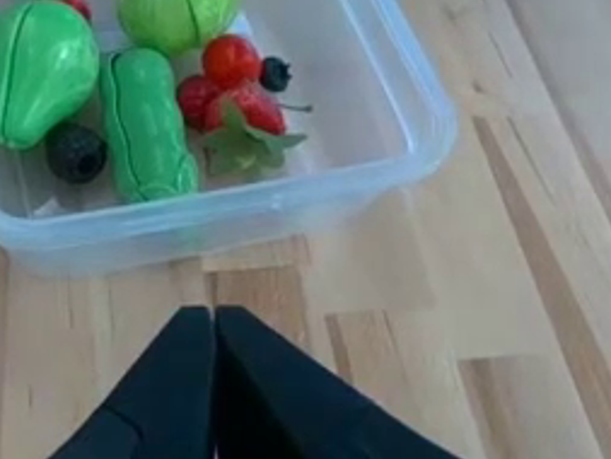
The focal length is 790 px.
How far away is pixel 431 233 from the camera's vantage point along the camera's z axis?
345mm

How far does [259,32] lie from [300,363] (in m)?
0.304

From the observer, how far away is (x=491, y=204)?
36.1cm

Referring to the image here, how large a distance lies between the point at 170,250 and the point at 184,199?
0.052 meters

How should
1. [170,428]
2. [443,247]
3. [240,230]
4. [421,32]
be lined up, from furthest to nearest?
[421,32] → [443,247] → [240,230] → [170,428]

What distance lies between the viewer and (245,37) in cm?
36.6

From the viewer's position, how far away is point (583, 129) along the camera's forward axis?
15.66 inches

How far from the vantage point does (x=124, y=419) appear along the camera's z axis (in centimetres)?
7.0

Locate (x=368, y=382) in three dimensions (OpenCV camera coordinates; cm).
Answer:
(2.1, 5.7, 30.4)

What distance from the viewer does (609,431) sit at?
12.67 inches

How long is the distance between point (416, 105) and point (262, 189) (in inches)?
2.74

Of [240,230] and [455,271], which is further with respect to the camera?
[455,271]

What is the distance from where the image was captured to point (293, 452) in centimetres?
6.9

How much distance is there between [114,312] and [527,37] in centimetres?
25.8

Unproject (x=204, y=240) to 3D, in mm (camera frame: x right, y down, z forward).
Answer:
(-39, 4, 296)

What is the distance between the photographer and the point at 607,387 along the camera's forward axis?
0.330 m

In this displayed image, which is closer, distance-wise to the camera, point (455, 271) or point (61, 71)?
point (61, 71)

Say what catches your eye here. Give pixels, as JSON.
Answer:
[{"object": "clear tupperware", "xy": [179, 35]}]
